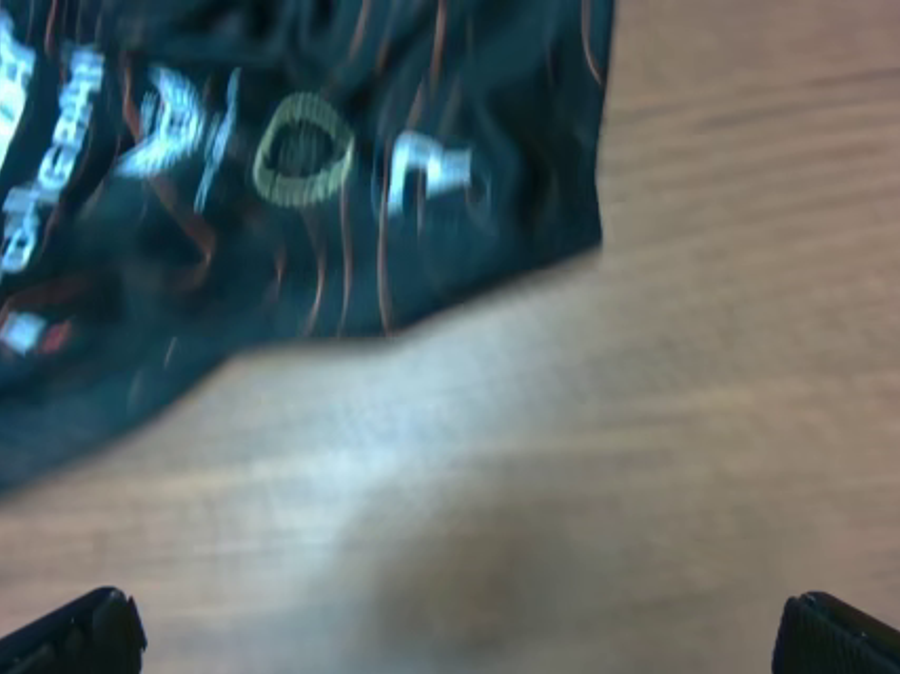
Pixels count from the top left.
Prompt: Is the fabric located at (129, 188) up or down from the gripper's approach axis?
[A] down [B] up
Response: B

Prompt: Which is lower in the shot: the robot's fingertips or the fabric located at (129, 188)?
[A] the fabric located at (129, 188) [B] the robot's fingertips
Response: B

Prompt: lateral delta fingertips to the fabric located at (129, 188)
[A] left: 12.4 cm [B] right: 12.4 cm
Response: A

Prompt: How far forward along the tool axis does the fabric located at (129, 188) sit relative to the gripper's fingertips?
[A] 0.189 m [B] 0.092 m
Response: A

